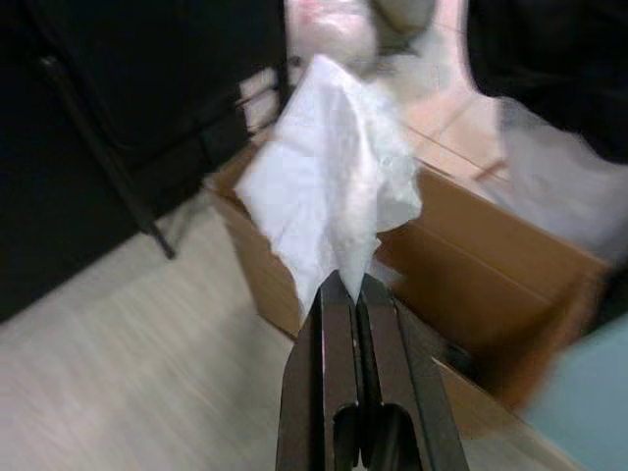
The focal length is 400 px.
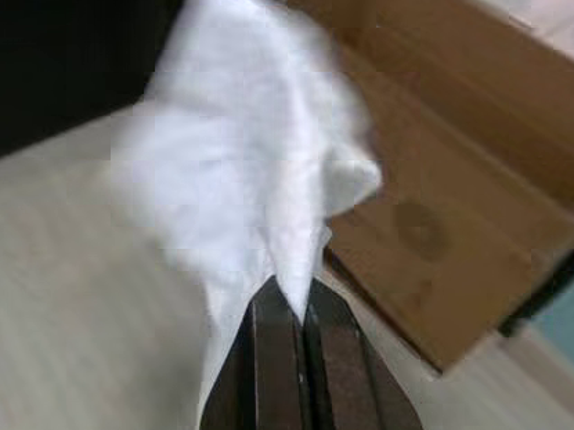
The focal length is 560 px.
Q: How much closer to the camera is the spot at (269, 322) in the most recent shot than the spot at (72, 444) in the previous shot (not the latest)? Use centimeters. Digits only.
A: 63.4
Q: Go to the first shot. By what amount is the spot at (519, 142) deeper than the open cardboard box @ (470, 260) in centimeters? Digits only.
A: 18.7
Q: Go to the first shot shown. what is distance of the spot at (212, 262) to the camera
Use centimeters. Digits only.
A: 89.8
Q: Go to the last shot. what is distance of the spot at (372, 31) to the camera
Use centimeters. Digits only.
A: 85.6
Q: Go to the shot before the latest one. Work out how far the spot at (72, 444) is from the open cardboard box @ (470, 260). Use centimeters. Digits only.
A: 76.1
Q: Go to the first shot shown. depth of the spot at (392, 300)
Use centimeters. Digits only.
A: 8.3
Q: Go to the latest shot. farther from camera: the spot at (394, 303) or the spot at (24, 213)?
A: spot at (24, 213)
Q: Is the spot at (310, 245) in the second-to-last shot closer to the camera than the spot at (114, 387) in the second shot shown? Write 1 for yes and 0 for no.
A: 1
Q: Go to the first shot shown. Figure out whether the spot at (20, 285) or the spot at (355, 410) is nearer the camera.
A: spot at (355, 410)
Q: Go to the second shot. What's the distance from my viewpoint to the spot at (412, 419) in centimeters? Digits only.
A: 7.2
